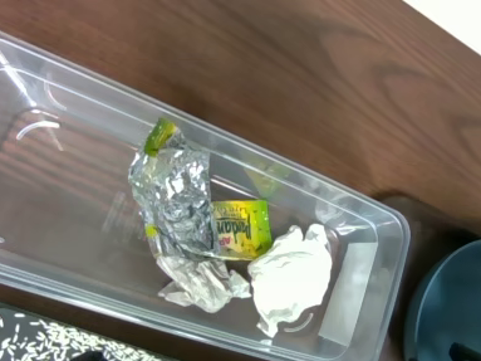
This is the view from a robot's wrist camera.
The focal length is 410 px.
Of the white tissue near x=289, y=272 and the silver foil near x=168, y=176, the one in front from the camera's view is the silver foil.
The real-world width of the white tissue near x=289, y=272 is close to 82 mm.
The actual distance between the white tissue near x=289, y=272 and the silver foil near x=168, y=176 is close to 133 mm.
